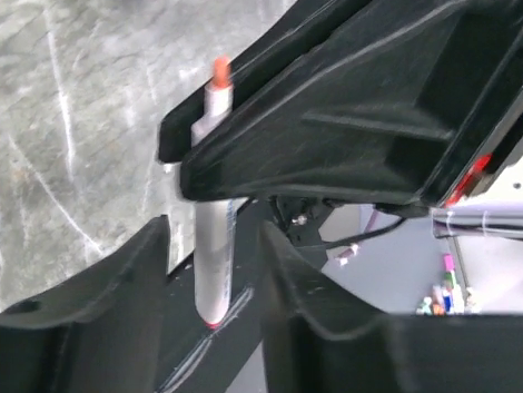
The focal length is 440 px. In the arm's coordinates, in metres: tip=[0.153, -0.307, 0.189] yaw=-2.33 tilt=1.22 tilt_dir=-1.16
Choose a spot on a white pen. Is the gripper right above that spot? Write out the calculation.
White pen: pixel (214, 216)
Where the gripper would land: (17, 235)
Offset right in the picture ≈ -0.017 m (measured in the arm's xy plane; from this camera angle, the point appears right of the landing spot)
Offset up in the picture ≈ 0.002 m
Picture right, in the arm's axes = (cos(yaw), sin(yaw)) = (cos(-2.33), sin(-2.33)) = (-0.688, -0.725)
Picture up, in the arm's axes = (-sin(yaw), cos(yaw)) = (0.725, -0.688)
Move = offset right × picture right + offset up × picture up = -0.017 × (-0.688, -0.725) + 0.002 × (0.725, -0.688) = (0.013, 0.011) m
New position = tip + move = (0.153, -0.307) + (0.013, 0.011) = (0.166, -0.296) m
Distance to move = √(0.013² + 0.011²) = 0.017 m
Lined up (within 0.02 m)? 0.017 < 0.02, so yes
